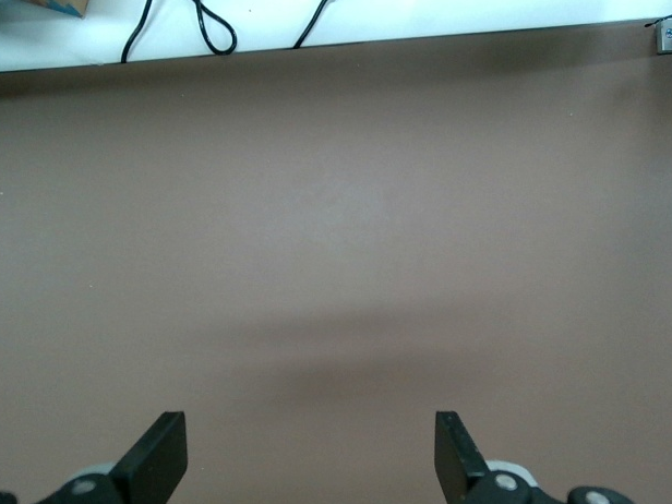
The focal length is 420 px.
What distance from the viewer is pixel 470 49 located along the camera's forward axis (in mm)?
558

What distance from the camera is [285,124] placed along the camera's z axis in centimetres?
56.2

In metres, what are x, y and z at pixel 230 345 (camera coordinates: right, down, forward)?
(-0.140, 0.124, 0.558)

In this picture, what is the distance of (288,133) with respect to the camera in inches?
22.10

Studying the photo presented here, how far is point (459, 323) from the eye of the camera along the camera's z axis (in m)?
0.553

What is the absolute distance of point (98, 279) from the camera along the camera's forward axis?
56.3 centimetres

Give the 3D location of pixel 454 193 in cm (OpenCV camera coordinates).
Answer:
(15.5, -7.6, 55.6)

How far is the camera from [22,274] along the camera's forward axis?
56.6 cm

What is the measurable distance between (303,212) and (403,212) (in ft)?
0.428

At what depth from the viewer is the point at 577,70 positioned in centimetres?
55.5

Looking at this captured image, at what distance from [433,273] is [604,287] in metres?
0.227

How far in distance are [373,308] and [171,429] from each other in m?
0.431

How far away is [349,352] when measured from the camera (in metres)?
0.555

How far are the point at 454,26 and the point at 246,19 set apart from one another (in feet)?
0.895

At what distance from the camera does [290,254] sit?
0.558 metres

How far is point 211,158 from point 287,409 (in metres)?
0.348

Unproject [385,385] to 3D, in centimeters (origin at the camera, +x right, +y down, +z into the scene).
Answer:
(6.5, 17.6, 55.3)

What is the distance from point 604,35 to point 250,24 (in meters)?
0.465
